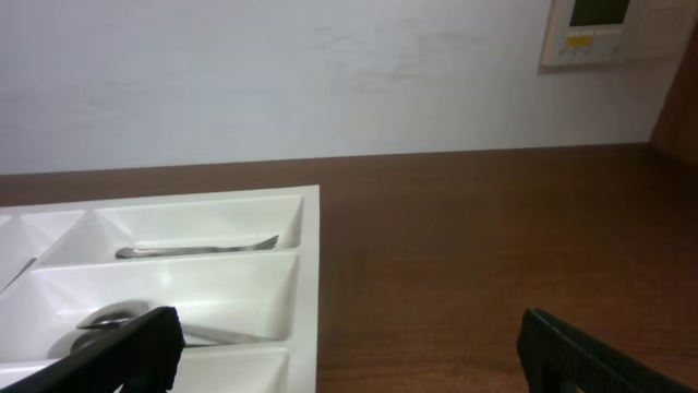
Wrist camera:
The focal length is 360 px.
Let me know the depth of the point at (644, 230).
16.0 inches
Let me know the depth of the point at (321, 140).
24.1 inches
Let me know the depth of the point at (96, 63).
21.3 inches
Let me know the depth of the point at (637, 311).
12.1 inches
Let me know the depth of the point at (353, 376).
10.5 inches
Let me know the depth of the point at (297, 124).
23.5 inches
